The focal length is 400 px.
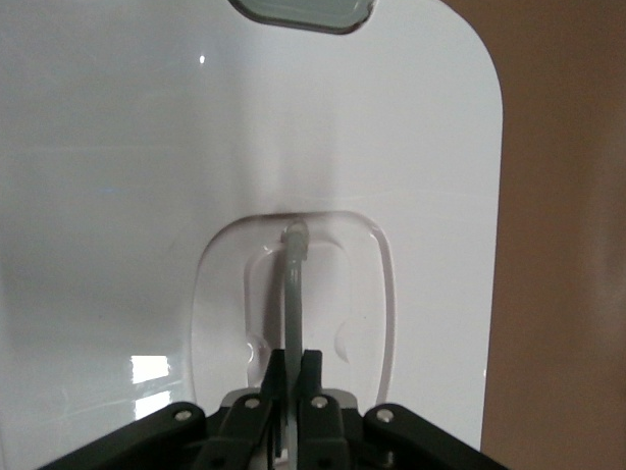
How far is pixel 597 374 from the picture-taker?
45.5cm

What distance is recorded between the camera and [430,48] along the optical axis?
0.188 m

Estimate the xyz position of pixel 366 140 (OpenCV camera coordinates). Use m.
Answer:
(0.026, -0.045, 0.189)

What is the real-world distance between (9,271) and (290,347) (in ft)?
0.382

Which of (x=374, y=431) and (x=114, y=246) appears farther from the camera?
(x=114, y=246)

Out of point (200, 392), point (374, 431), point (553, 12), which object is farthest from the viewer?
point (553, 12)

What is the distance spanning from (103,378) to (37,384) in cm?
2.5

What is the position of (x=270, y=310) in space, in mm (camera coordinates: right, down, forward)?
(-20, 36, 189)

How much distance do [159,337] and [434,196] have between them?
150mm

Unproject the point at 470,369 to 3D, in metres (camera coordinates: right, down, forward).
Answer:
(0.092, 0.079, 0.227)

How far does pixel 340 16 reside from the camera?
0.176 metres

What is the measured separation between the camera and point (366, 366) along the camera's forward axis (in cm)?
21.4

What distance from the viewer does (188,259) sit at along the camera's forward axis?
0.584ft

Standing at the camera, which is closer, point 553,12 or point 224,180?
point 224,180

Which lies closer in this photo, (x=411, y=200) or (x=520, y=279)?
(x=411, y=200)

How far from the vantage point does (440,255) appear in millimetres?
210

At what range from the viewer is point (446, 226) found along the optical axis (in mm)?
207

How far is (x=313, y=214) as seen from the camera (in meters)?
0.191

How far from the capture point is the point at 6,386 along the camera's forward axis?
164 millimetres

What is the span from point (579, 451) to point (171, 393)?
0.518 metres

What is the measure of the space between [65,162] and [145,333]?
0.079m

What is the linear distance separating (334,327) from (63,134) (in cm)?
14.8

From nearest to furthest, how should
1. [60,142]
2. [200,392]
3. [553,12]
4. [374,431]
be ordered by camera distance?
[374,431]
[60,142]
[200,392]
[553,12]
